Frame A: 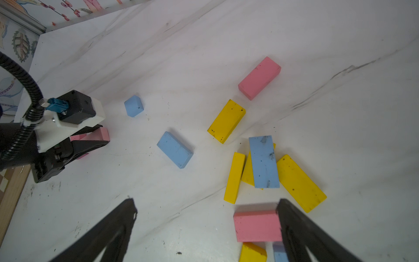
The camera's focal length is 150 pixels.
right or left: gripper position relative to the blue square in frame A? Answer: right
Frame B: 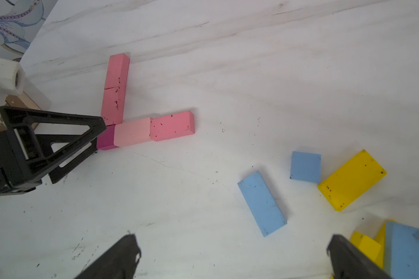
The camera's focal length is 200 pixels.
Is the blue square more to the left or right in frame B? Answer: right
